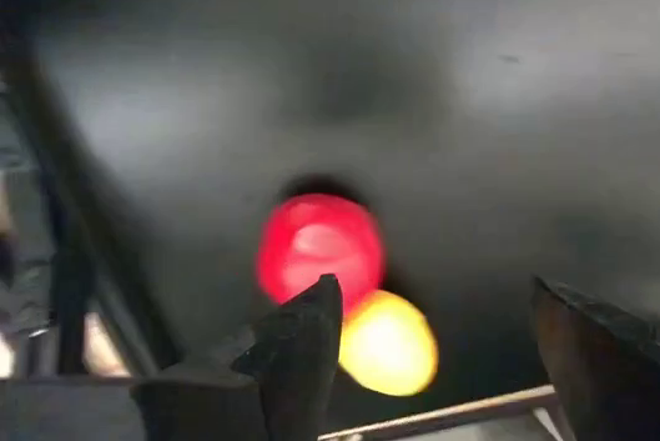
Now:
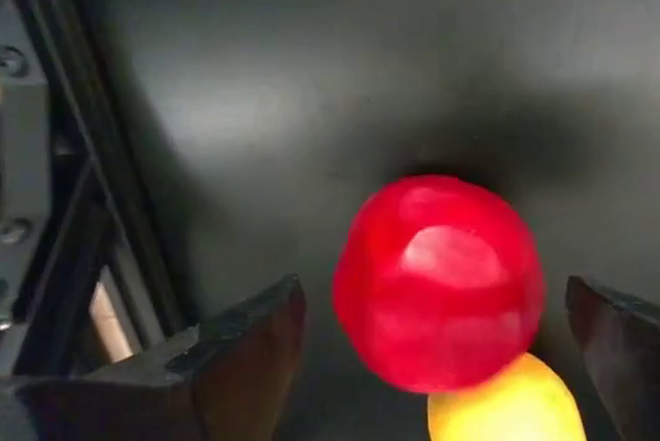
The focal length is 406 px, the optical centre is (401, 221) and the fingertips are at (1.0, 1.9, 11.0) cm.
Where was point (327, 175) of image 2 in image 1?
[238, 199]
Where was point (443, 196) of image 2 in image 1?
[316, 208]
